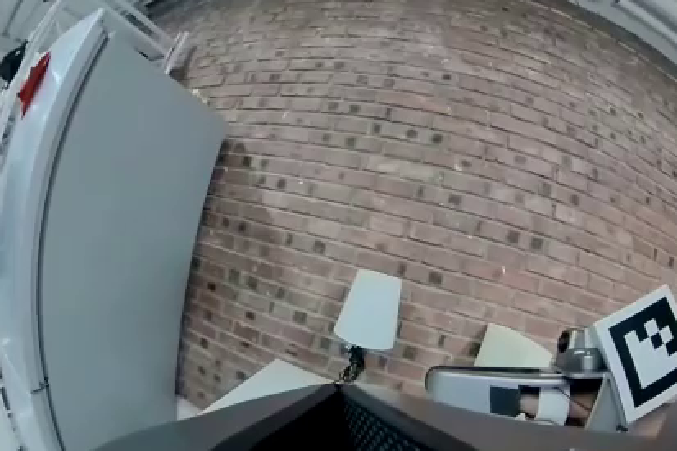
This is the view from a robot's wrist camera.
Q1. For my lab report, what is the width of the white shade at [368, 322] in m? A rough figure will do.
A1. I'd put it at 0.14 meters.

